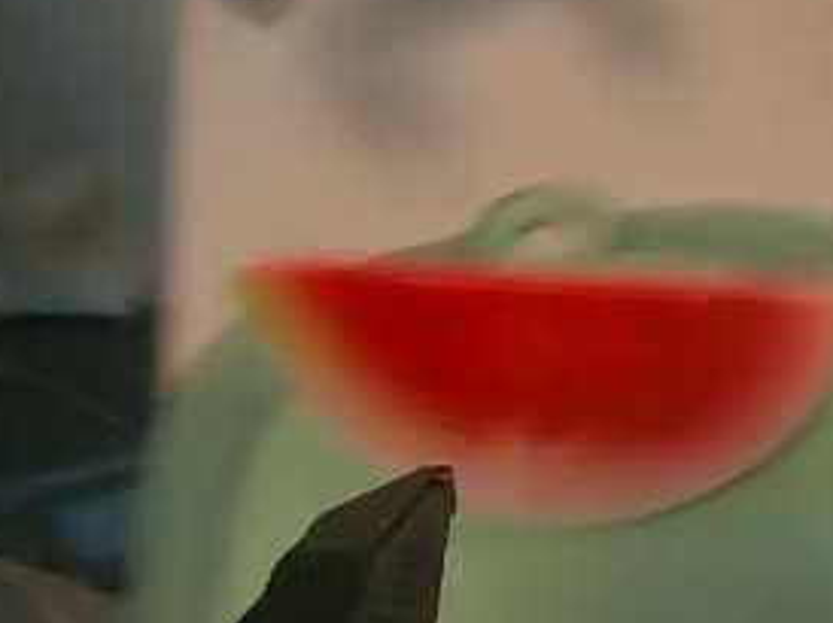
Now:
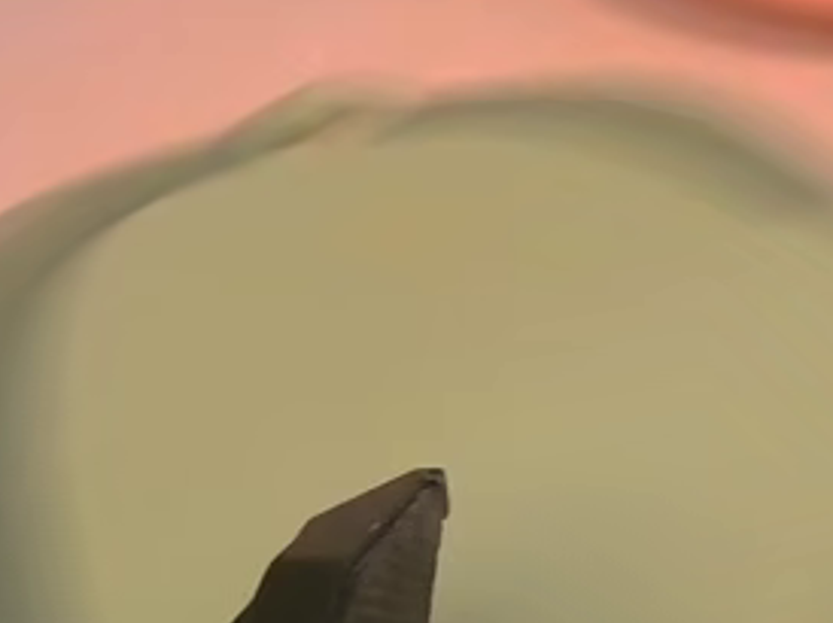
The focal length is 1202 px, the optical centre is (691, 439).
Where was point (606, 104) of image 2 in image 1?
[807, 238]
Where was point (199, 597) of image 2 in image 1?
out of view
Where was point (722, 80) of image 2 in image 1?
out of view
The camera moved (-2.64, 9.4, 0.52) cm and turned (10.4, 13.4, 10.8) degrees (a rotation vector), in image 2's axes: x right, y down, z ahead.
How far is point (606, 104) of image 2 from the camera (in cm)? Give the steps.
Match in image 1: (807, 238)
Lens distortion: small
Corrected for the turn = (807, 238) rotated by (-10.4, -13.4, -10.8) degrees = (507, 466)
Shift in y = 466 - 104 = 362 px
Pixels from centre = 466 - 439 = 27 px
Depth = (focal length × move down - pixels from centre × move ahead) / shift = (1202 × 9.4 - 27 × 0.52) / 362 = (11298.8 - 14.04) / 362 = 11284.76 / 362 = 31.2 cm
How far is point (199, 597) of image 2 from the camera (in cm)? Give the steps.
Match in image 1: out of view, so can't triangulate
Depth ≈ 18.5 cm
